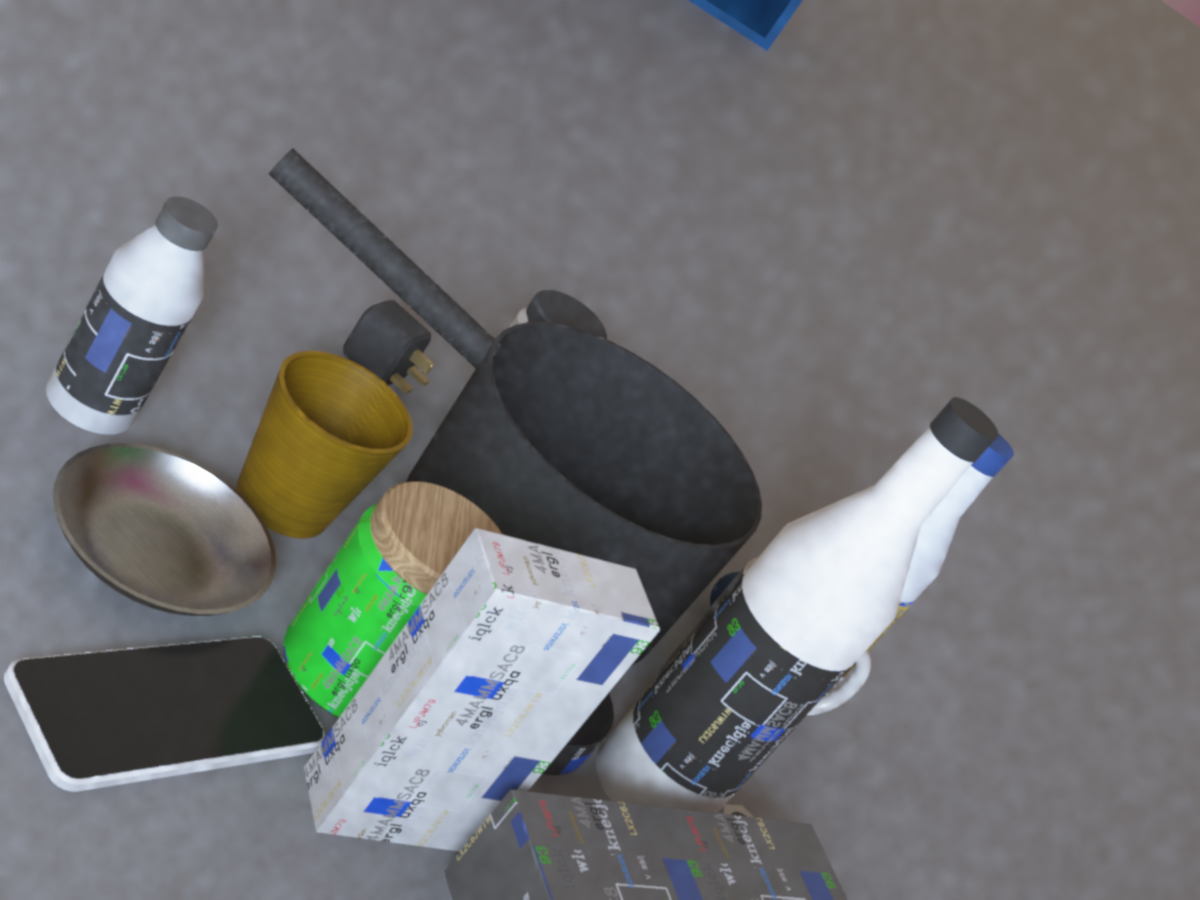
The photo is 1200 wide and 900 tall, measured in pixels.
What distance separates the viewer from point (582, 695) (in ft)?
2.69

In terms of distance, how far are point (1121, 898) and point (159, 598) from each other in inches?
28.07

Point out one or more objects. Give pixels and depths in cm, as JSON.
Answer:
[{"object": "box", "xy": [478, 692], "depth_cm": 79.6}, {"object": "charger", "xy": [390, 345], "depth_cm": 114.5}]

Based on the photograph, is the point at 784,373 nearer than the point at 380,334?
No

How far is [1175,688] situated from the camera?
1.52m

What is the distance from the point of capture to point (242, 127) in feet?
4.39

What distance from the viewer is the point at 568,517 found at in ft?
3.23

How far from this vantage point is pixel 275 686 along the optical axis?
2.895 feet

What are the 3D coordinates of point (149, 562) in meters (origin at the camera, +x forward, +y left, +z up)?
(0.906, 0.237, -0.059)

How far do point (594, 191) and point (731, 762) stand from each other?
81.2cm

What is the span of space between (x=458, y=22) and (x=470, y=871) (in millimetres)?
1135

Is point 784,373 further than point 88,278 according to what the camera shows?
Yes

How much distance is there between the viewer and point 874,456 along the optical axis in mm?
1536

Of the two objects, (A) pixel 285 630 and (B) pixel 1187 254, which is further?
(B) pixel 1187 254

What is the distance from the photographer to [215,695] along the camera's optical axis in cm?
85.4

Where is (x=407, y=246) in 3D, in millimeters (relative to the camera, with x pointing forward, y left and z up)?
(1341, 150, 159)

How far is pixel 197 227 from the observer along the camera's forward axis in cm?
91.2

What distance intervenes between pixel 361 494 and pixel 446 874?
0.932ft
